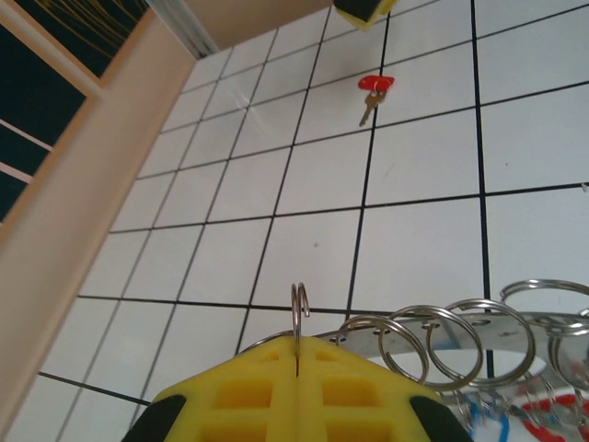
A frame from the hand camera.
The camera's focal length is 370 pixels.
Query: What distance is the spot at (394, 390) from the camera at? Reply in plain English.
Result: Maybe 6.6 cm.
Query: Distance from camera: which is greater, the spot at (70, 403) or the spot at (572, 230)? Reply in plain English.
Result: It's the spot at (70, 403).
Query: depth of the spot at (42, 113)
Reply in plain English.
Result: About 51.7 cm from the camera.
Query: Tell me whether the spot at (248, 389) is closer to the camera than the spot at (32, 380).
Result: yes
